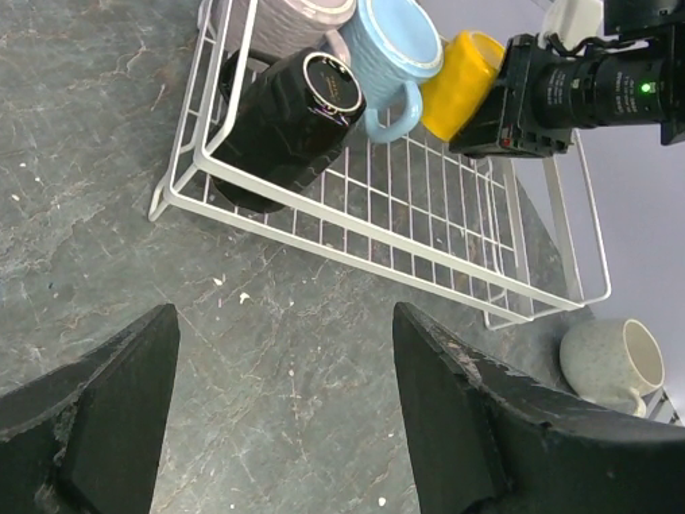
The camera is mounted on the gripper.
How much distance separates the camera from the black cup located at [302, 104]? (Unit: centimeters) A rough figure will do. Spell it out. Thirty-three centimetres.
Is the black cup located at [302, 104] to the gripper's left or to its right? Right.
